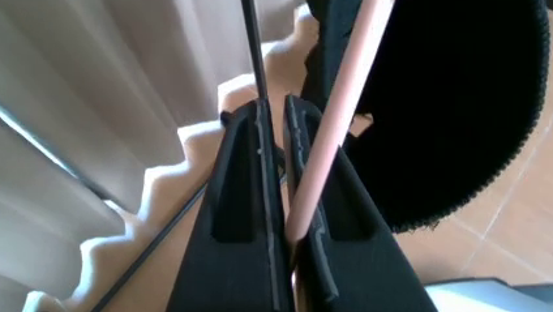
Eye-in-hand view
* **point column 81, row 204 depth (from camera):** 98.4 cm
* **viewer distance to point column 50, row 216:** 92.1 cm
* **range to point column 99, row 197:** 104.1 cm
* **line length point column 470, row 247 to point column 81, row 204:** 100.4 cm
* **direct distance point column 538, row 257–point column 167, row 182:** 102.0 cm
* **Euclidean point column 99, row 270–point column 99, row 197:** 25.2 cm
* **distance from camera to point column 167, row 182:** 126.0 cm
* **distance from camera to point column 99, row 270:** 116.2 cm
